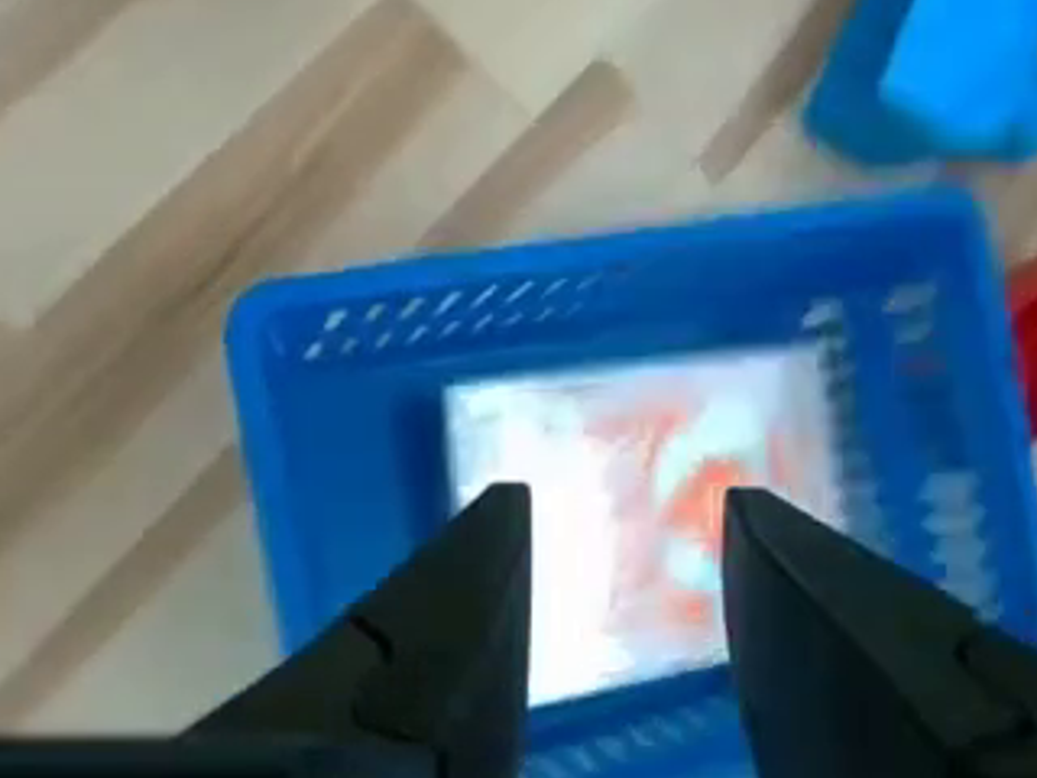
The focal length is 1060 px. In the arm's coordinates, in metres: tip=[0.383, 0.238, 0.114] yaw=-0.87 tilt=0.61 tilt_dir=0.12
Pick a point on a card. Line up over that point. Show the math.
Card: at (614, 448)
Spot straight below the gripper: (382, 515)
Offset right in the image ≈ 0.045 m
Offset up in the image ≈ 0.013 m
Image right, in the arm's axes = (cos(yaw), sin(yaw)) = (cos(-0.87), sin(-0.87)) = (0.645, -0.764)
Image up, in the arm's axes = (-sin(yaw), cos(yaw)) = (0.764, 0.645)
Move = offset right × image right + offset up × image up = 0.045 × (0.645, -0.764) + 0.013 × (0.764, 0.645) = (0.039, -0.026) m
Target = tip + move = (0.383, 0.238) + (0.039, -0.026) = (0.422, 0.212) m
Length of the move = √(0.039² + (-0.026)²) = 0.047 m
Lined up already (within 0.02 m)? 0.047 ≥ 0.02, so no
